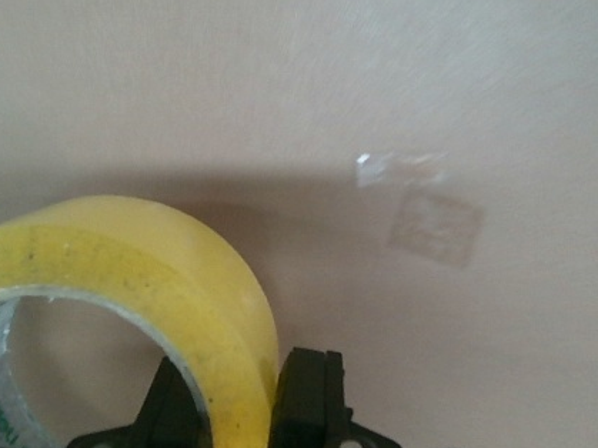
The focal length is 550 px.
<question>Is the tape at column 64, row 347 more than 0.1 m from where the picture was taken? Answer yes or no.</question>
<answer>Yes</answer>
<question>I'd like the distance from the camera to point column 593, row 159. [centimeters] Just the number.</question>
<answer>19.0</answer>
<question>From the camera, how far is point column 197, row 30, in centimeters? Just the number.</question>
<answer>18.8</answer>
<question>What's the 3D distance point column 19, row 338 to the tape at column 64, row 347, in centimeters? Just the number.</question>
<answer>1.8</answer>
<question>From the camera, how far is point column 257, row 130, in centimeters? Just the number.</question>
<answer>19.3</answer>
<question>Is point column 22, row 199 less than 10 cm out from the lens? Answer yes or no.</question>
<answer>No</answer>
